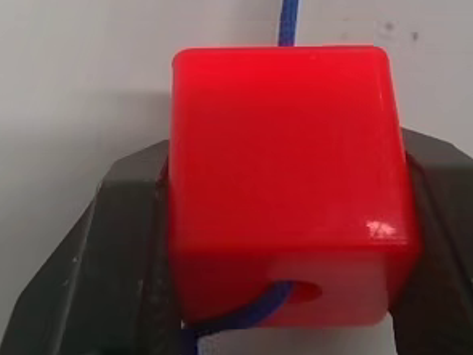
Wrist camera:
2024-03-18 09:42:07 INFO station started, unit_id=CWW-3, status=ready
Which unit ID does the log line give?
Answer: CWW-3
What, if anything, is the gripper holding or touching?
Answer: The gripper appears to be holding a red block with a blue cord running through it.
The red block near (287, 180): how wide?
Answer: around 29 mm
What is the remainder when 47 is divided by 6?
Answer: The remainder is 5.
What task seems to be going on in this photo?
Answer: A bead-like block seems to be being threaded on a blue cord or moved along it.
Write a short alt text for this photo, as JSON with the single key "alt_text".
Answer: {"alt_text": "Close-up of a shiny red block on a blue cord between two black gripper fingers, over a pale surface"}
